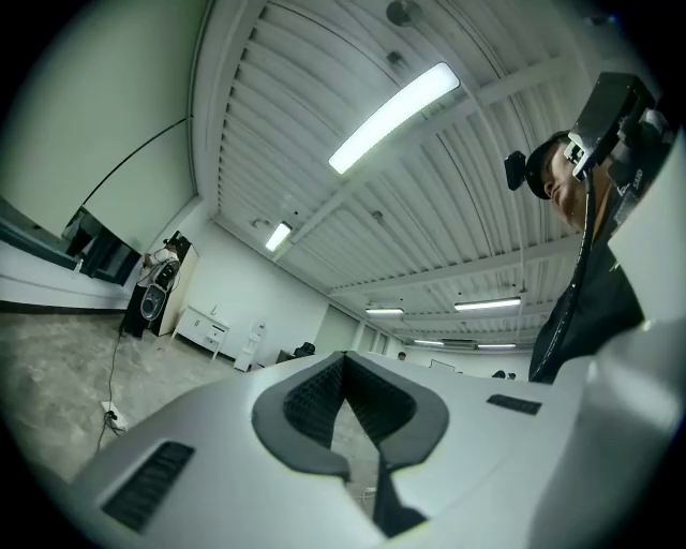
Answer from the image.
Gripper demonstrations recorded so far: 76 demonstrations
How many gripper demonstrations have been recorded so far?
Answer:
So far, 76 demonstrations have been recorded.
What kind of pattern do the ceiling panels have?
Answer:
The ceiling panels have a ribbed pattern of parallel ridges.
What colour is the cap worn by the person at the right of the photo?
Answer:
The cap is black.
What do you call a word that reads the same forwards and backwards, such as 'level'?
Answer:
A word that reads the same in both directions is called a palindrome.
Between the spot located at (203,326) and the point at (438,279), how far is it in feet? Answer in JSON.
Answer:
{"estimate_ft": 15.1}
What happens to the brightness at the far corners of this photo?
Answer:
The corners fade to black around the rounded edge of the wide-angle view.
